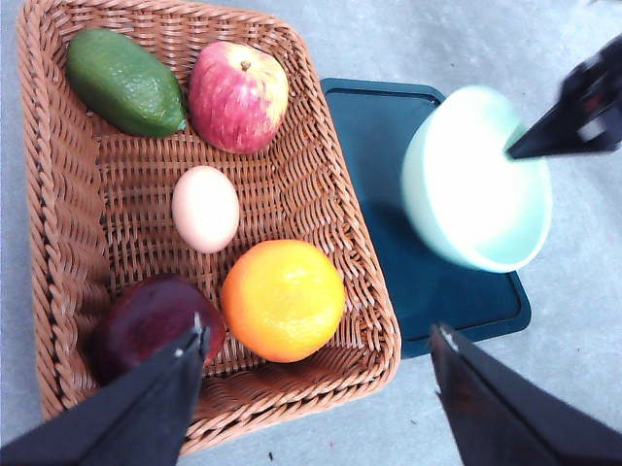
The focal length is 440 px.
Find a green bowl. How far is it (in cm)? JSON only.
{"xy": [478, 204], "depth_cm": 39.6}
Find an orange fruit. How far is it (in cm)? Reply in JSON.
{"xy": [284, 291], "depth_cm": 25.9}
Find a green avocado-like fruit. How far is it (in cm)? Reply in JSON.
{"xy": [120, 80], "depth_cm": 28.5}
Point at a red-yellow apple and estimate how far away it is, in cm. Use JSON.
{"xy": [238, 83], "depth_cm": 29.5}
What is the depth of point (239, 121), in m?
0.305
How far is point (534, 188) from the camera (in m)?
0.376
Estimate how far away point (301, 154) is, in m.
0.344
